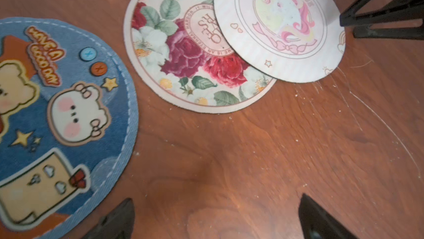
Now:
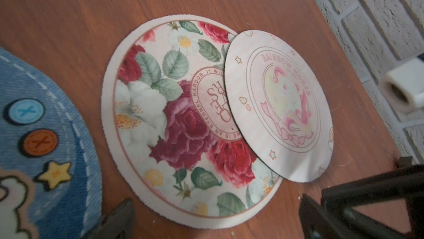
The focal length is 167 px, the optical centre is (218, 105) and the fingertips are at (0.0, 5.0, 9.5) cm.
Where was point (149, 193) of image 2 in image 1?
[164, 92]
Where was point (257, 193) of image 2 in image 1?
[250, 91]
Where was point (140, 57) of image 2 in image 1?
[143, 10]
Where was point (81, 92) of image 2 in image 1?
[113, 40]
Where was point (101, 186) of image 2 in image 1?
[134, 89]
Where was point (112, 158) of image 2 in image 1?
[138, 74]
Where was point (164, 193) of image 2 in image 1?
[174, 92]
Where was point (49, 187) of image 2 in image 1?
[108, 90]
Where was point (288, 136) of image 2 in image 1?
[285, 47]
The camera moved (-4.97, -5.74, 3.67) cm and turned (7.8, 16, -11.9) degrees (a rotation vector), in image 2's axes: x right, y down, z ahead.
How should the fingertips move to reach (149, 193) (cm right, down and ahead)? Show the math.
Match in image 1: (164, 92)
Lens distortion: small
Corrected for the turn = (164, 92) rotated by (-7.8, -16, 11.9) degrees = (109, 97)
Disparity in y = 97 - 193 = -96 px
Pixels from centre = 97 - 105 = -8 px
Depth = (focal length * move down - pixels from centre * move ahead) / disparity = (167 * (-5.74) - (-8) * 3.67) / (-96) = (-958.58 - (-29.36)) / (-96) = -929.22 / (-96) = 9.7 cm
Right of the camera ~ -4.0 cm
Down from the camera ~ 4.7 cm
Offset = (right, down, depth) - fingertips = (-4.0, 4.7, 9.7) - (0.0, 5.0, 9.5) = (-4.0, -0.3, 0.2) cm
If I closed now, would that point be between the fingertips? maybe
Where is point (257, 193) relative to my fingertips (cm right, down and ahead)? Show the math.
Match in image 1: (250, 91)
Lens distortion: small, but non-square pixels can throw off triangulation
Depth ~ 14.3 cm
Right of the camera ~ 3.3 cm
Down from the camera ~ 7.0 cm
Offset = (right, down, depth) - fingertips = (3.3, 7.0, 14.3) - (0.0, 5.0, 9.5) = (3.3, 2.0, 4.8) cm
If I closed now, would that point be between the fingertips? no
